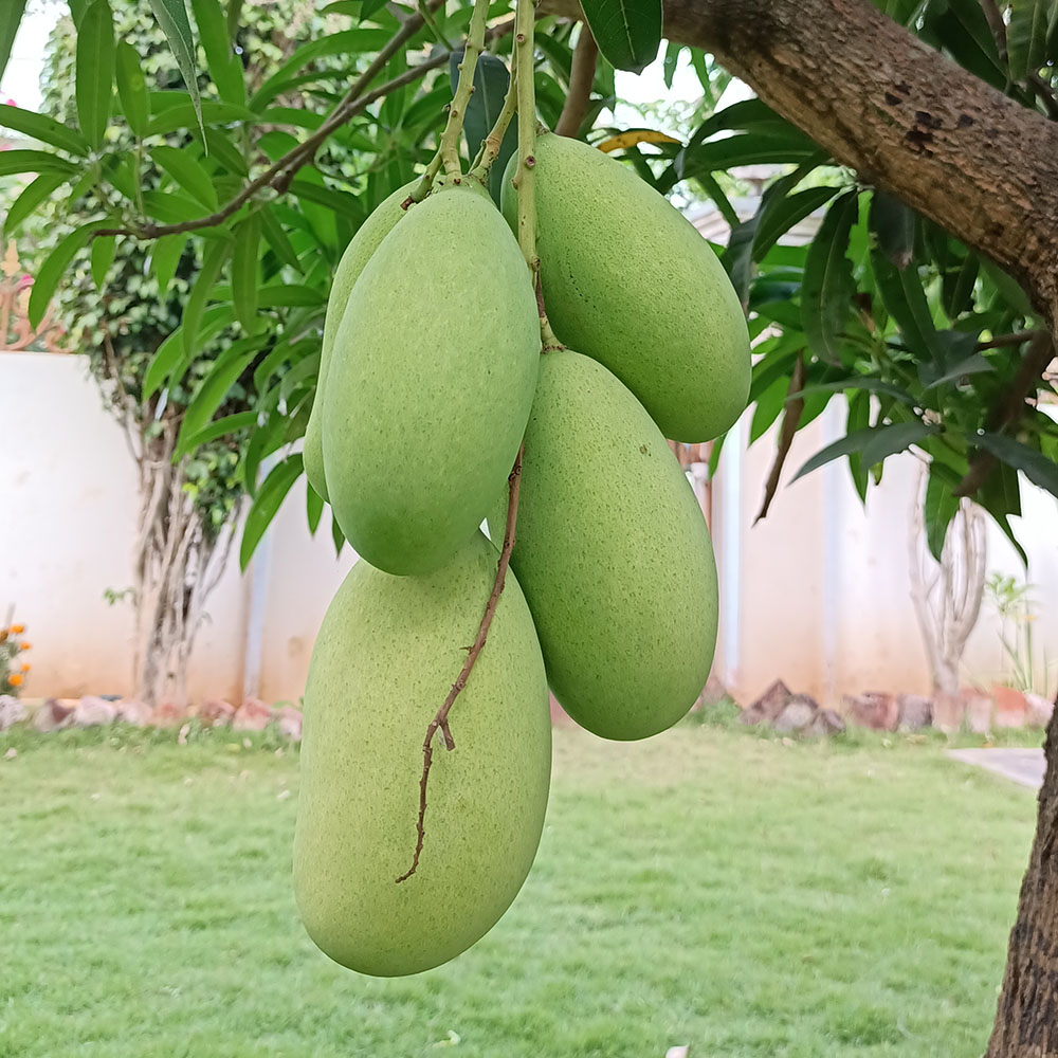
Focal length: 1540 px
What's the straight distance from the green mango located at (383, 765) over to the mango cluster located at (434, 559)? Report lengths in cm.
Approximately 6.4 centimeters.
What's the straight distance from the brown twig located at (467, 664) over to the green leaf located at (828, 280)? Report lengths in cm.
Approximately 56.6 centimeters.
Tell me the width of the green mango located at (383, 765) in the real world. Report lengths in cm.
Around 7.5 centimeters across.
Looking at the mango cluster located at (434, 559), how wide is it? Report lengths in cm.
Around 12.9 centimeters, I'd say.
